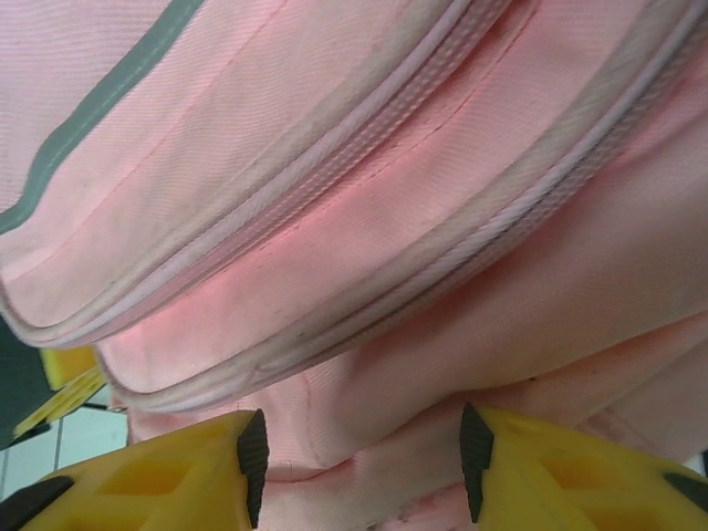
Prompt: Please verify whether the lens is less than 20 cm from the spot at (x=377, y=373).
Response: yes

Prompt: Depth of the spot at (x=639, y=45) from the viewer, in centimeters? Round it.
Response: roughly 6 cm

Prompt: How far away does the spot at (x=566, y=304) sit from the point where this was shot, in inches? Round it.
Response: roughly 3 in

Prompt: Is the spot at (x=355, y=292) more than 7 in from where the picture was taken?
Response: no

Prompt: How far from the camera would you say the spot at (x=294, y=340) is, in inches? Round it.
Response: roughly 4 in

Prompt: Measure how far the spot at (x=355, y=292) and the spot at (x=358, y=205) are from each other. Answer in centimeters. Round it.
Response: roughly 2 cm

